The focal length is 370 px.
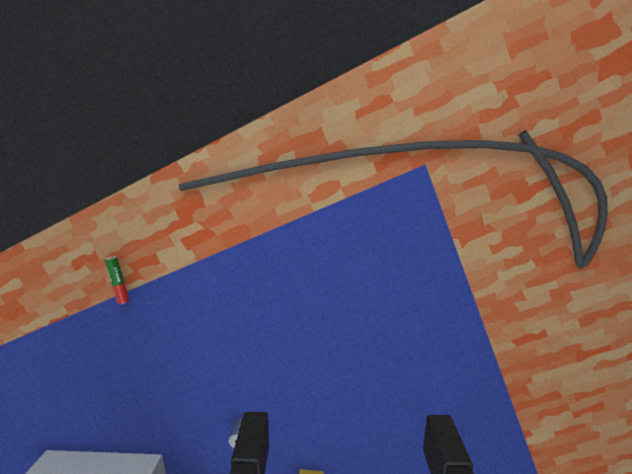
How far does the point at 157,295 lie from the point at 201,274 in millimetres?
51

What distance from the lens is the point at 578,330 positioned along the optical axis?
0.327 meters

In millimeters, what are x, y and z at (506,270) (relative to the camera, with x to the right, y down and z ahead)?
(164, 29, 315)

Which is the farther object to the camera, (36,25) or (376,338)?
(36,25)

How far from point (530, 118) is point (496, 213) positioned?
2.99 inches

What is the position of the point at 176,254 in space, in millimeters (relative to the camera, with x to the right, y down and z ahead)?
(-127, 16, 332)

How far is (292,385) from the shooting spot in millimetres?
365

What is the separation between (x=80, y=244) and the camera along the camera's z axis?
33.5 centimetres

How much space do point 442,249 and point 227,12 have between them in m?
1.081

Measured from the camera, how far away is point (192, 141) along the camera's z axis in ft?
3.918

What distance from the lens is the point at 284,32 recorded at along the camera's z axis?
3.543ft

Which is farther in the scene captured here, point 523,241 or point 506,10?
point 523,241

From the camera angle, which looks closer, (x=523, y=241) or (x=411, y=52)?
(x=411, y=52)

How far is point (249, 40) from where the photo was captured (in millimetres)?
1094

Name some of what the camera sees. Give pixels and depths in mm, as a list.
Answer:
- battery (117, 279): 332 mm

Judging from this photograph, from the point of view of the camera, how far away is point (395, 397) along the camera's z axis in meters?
0.361

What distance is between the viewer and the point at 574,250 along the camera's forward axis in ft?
0.991

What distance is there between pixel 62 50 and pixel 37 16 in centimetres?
11.4
